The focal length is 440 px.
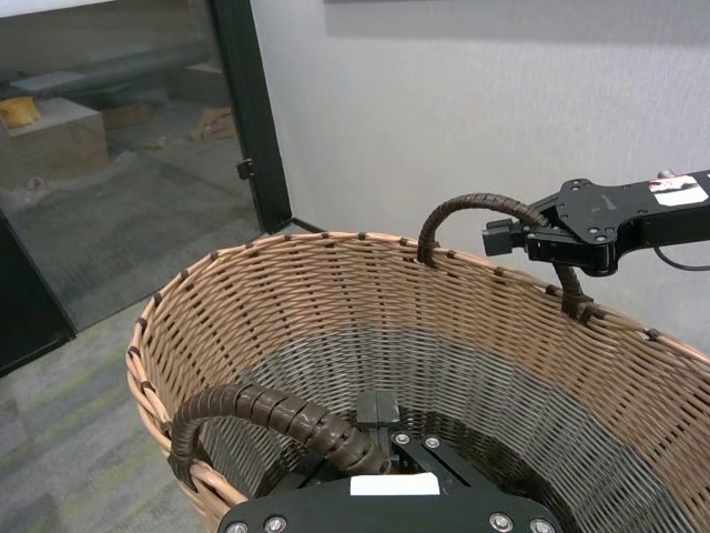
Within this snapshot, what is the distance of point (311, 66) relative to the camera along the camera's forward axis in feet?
5.115

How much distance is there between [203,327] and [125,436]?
1119 mm

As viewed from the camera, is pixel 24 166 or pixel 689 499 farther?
pixel 24 166

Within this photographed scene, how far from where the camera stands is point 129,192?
163.6 cm

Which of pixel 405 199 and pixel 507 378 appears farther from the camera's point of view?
pixel 405 199

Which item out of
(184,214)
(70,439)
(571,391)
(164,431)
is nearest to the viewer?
(164,431)

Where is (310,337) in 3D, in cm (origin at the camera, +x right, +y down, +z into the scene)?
(-4.3, 7.1, 46.8)

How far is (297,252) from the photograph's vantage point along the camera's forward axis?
1.454ft

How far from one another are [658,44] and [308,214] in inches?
57.37

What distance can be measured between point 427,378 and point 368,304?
0.104m

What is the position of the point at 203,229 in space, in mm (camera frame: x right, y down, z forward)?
(-645, -184, 1916)

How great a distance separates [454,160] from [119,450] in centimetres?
129.8

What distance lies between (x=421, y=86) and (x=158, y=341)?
1.158m

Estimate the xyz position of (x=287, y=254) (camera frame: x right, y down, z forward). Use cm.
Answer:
(-6.3, -1.6, 44.3)

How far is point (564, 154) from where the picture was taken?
1066mm

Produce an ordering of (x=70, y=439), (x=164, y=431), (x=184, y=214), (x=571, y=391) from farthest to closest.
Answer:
(x=184, y=214) > (x=70, y=439) > (x=571, y=391) > (x=164, y=431)

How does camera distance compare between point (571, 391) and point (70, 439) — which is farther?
point (70, 439)

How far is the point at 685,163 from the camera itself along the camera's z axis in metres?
0.899

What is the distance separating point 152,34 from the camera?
1480mm

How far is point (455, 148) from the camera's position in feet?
4.225

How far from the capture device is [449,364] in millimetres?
456

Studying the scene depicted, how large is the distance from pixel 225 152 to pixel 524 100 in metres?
1.235

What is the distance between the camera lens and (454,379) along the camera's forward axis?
1.509 feet
